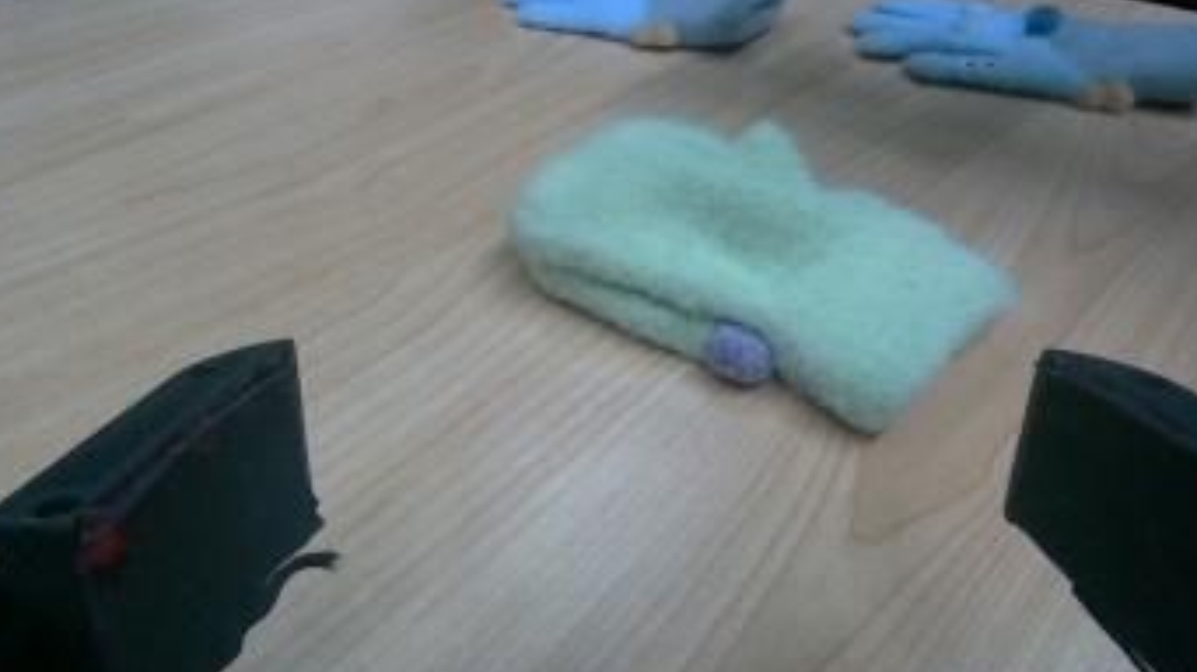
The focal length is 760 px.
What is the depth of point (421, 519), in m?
0.148
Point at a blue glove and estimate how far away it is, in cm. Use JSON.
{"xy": [1044, 54], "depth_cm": 29.3}
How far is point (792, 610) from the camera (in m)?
0.134
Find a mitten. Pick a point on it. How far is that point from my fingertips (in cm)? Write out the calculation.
Where the fingertips would meet: pixel (652, 401), depth: about 11.4 cm
Mitten: pixel (764, 271), depth: about 17.6 cm
Ahead = object depth - fingertip depth = 17.6 - 11.4 = 6.2 cm
Right of the fingertips: about 3.1 cm
Down from the fingertips: about -2.6 cm
Straight-line distance = sqrt(ahead^2 + right^2 + down^2) = sqrt(6.2^2 + 3.1^2 + (-2.6)^2) = 7.4 cm
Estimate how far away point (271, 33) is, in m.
0.340
